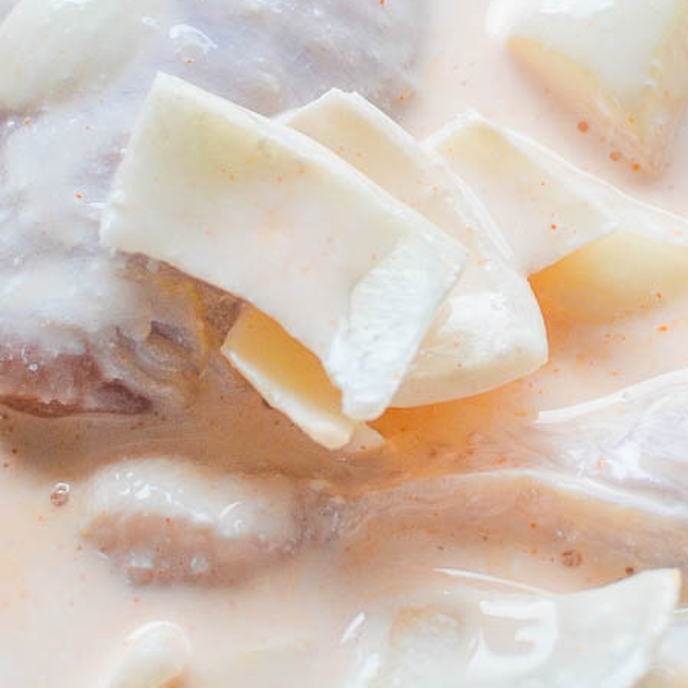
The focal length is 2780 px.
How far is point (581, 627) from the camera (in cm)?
27.6
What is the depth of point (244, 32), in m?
0.315
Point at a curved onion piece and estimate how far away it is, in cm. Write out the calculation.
Position in the image: (282, 233)
Edges: (135, 131), (426, 333)
Size in the image = √((426 - 135)² + (333 - 131)²) = 354 px
True size ≈ 3.7 cm
Depth = focal length × true size / size in the image = 2780 × 3.7 / 354 = 29.1 cm
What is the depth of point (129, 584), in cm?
29.1
